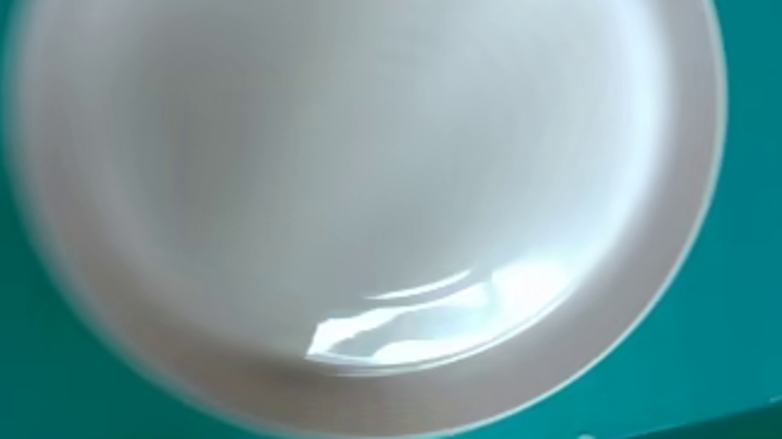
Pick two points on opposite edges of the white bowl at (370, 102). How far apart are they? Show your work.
Actual size ≈ 20.1 cm
Edges: (10, 110), (725, 110)
Apparent size = 725 - 10 = 715 px
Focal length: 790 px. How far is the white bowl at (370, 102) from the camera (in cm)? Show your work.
Distance from the camera = focal length × actual size / apparent size = 790 × 20.1 / 715 = 22.2 cm
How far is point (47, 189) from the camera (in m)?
0.217
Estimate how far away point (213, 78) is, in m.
0.214
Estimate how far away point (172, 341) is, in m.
0.238
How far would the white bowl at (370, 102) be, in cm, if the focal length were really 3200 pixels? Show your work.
Distance from the camera = focal length × actual size / apparent size = 3200 × 20.1 / 715 = 90.0 cm
